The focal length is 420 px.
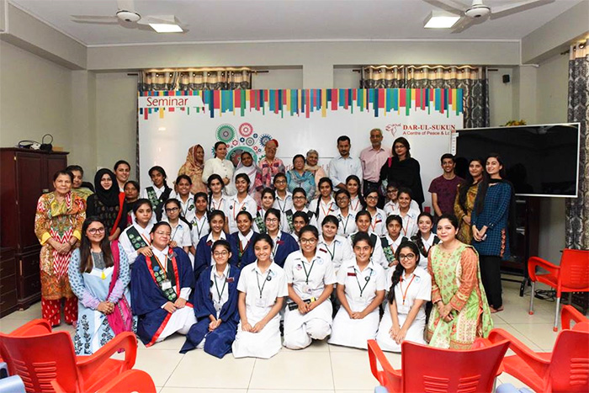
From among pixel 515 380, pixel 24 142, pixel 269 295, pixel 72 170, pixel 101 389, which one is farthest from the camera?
pixel 24 142

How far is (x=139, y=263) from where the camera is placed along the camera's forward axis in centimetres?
380

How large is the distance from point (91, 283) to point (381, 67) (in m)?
4.96

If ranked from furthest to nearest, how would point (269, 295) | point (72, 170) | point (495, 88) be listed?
point (495, 88)
point (72, 170)
point (269, 295)

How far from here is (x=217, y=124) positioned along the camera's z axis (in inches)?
238

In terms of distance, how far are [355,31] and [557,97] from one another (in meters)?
2.97

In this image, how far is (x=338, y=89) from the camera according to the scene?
19.6 ft

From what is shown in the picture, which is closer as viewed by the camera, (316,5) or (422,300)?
(422,300)

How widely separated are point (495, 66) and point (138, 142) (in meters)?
5.67

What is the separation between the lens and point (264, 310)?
3631mm

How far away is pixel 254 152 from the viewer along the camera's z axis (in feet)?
19.9

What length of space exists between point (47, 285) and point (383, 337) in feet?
10.5

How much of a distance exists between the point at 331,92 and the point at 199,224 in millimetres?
2713

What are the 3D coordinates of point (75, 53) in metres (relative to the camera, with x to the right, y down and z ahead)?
(-3.22, -2.10, 6.22)

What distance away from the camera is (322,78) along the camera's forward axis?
634 centimetres

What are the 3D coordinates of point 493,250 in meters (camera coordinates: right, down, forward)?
(2.03, 0.55, 4.32)

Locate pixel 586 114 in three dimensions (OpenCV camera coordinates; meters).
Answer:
(3.40, -0.96, 4.94)

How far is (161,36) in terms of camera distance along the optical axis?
622 centimetres

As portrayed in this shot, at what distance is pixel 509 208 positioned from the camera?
4355mm

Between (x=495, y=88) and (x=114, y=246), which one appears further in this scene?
(x=495, y=88)

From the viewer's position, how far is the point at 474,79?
657 centimetres

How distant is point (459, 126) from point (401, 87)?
3.63 ft

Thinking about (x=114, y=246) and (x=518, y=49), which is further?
(x=518, y=49)
